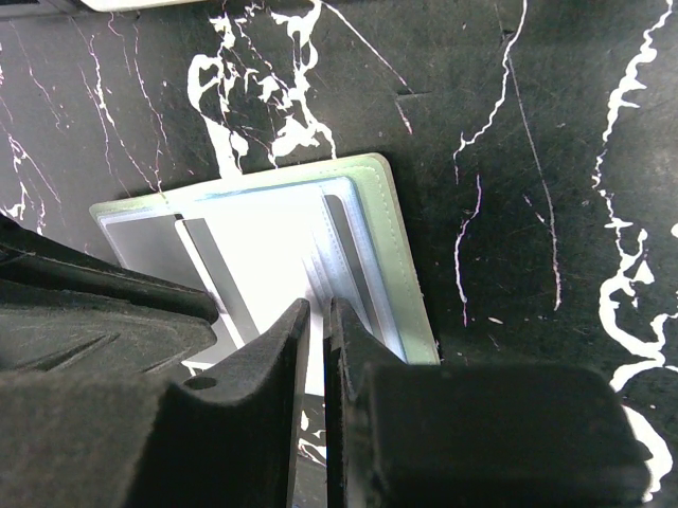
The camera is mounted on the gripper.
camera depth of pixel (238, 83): 13.6 cm.
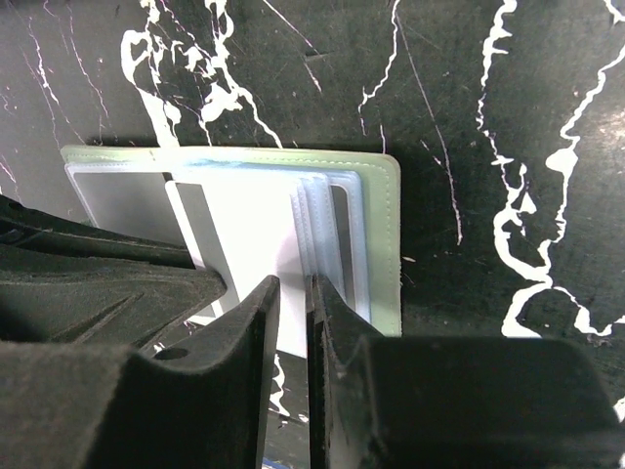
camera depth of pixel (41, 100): 17.8 cm.
